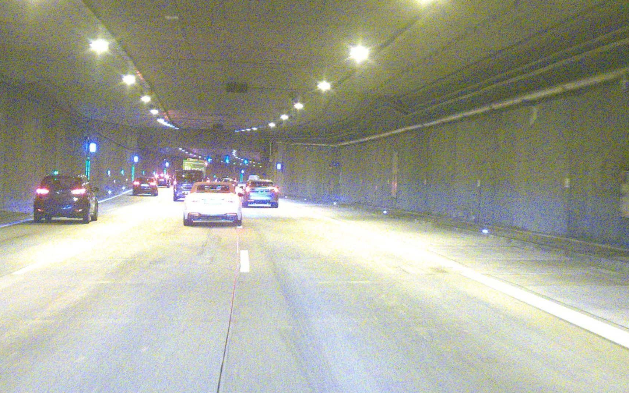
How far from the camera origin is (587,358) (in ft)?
34.6

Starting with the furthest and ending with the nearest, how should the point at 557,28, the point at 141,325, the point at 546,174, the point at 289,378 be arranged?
the point at 546,174, the point at 557,28, the point at 141,325, the point at 289,378

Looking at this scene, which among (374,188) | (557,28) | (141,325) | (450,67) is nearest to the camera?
(141,325)

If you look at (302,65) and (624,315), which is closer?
(624,315)

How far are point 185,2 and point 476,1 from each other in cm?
592

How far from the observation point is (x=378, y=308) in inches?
571

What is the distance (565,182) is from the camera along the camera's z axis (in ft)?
99.3

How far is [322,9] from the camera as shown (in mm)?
26076

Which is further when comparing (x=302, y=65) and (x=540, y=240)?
(x=302, y=65)

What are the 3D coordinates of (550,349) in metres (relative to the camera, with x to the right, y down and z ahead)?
(2.11, 1.36, 11.28)

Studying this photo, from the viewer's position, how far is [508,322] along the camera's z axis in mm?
13152

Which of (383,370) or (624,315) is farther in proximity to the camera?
(624,315)

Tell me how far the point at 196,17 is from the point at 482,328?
16.9 m

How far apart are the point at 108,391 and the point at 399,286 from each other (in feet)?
29.3

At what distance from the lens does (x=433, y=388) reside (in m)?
9.16

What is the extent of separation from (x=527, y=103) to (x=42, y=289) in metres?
20.5

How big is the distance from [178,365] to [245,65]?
101 feet

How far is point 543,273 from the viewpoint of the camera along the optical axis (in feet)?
65.5

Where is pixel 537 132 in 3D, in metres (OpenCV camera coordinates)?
(5.86, -1.68, 33.16)

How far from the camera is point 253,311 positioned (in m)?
14.2

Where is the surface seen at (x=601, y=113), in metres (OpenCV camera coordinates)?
(6.20, -1.80, 27.33)

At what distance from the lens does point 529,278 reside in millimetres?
18959

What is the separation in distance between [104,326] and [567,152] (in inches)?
762
